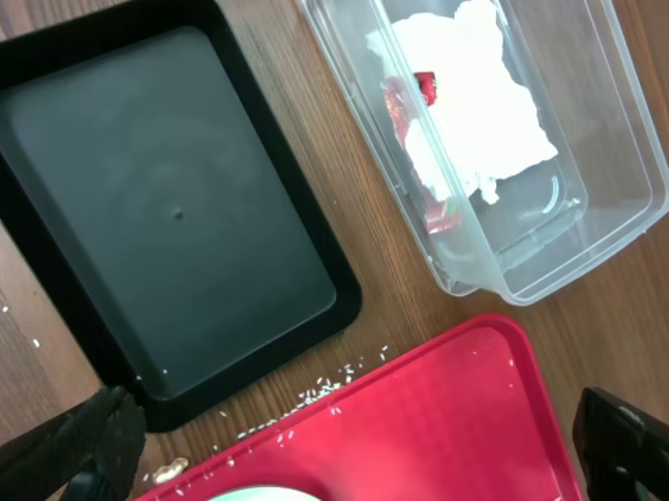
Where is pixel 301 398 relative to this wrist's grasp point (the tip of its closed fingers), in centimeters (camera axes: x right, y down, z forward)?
(-3.1, 9.0, 28.4)

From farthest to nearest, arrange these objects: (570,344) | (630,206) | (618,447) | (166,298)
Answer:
1. (570,344)
2. (630,206)
3. (166,298)
4. (618,447)

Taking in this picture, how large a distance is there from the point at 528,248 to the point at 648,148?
130 mm

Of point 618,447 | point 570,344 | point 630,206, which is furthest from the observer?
point 570,344

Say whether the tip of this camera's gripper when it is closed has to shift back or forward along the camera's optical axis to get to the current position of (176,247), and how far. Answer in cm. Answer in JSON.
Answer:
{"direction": "forward", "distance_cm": 25.5}

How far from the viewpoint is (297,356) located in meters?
0.378

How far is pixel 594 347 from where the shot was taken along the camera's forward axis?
1.516 feet

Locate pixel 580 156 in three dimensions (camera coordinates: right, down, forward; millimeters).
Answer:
(237, -91, 421)

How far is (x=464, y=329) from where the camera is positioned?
415 millimetres

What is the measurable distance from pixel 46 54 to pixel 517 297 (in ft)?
1.193

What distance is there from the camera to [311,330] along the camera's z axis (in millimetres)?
377

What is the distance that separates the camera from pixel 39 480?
0.070 metres

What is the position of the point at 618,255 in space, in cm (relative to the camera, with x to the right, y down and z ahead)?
(30.6, 0.5, 46.9)

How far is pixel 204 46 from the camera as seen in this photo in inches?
13.92

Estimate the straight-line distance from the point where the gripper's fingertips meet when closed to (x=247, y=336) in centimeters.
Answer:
28.1

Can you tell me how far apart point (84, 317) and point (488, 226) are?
34.2cm

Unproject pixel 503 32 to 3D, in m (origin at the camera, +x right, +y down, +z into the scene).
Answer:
(0.158, -0.203, 0.411)

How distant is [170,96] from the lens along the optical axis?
0.348 meters

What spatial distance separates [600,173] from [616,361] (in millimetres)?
211

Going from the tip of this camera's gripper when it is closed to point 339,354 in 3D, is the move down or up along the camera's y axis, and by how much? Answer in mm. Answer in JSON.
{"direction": "down", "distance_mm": 55}

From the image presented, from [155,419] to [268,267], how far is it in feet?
0.460

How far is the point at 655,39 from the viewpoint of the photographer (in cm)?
47.6

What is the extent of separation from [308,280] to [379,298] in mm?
66

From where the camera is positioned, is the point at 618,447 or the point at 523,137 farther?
the point at 523,137

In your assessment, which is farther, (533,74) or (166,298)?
(533,74)

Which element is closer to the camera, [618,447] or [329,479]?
[618,447]

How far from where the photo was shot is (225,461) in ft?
1.183
